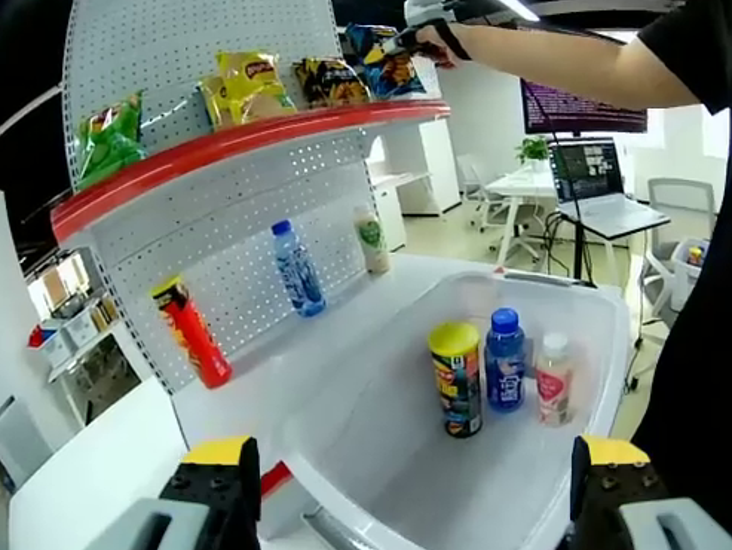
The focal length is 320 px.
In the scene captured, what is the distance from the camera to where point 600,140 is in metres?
0.812

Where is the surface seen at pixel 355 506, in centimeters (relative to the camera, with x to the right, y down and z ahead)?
(-1.6, 18.5, 20.4)

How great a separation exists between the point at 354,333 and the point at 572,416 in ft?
1.371

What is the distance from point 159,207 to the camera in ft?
1.670

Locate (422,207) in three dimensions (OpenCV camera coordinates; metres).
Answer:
(0.829, -1.021, 4.581)

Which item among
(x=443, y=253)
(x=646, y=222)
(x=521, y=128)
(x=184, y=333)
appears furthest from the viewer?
(x=521, y=128)

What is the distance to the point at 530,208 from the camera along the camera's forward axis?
2.435m

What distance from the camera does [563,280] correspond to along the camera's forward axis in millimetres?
403

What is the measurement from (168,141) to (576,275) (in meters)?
1.393

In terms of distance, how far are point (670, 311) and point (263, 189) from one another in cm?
148.6

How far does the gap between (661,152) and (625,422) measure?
3.844m

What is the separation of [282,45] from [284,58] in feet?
0.135

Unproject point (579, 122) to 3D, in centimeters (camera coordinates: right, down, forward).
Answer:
(62.7, -48.4, 70.8)

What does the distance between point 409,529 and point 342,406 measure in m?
0.216

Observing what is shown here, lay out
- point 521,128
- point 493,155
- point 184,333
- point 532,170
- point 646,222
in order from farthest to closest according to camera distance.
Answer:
point 493,155, point 521,128, point 532,170, point 646,222, point 184,333

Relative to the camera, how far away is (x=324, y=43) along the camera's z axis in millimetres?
662

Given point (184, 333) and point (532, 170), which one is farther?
point (532, 170)

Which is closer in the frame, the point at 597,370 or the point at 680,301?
the point at 597,370

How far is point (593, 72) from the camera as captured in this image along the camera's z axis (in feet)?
0.793

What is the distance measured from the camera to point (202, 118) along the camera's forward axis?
52.4 centimetres

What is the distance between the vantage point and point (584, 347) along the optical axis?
1.225 feet

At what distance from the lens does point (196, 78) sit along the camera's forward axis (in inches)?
19.51
